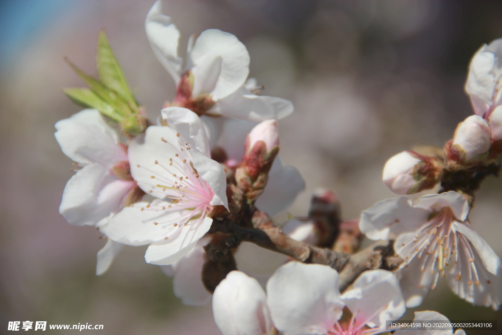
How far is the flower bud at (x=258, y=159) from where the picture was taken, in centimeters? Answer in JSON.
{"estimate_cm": 6.7}

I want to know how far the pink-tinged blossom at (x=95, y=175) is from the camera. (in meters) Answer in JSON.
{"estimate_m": 0.068}

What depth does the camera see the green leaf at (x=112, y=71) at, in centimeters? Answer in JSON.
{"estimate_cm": 7.4}

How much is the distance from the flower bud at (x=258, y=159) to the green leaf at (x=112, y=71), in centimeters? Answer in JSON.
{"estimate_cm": 2.9}

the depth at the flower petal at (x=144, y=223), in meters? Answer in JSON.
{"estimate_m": 0.066}

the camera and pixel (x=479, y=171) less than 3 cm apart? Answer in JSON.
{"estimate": false}

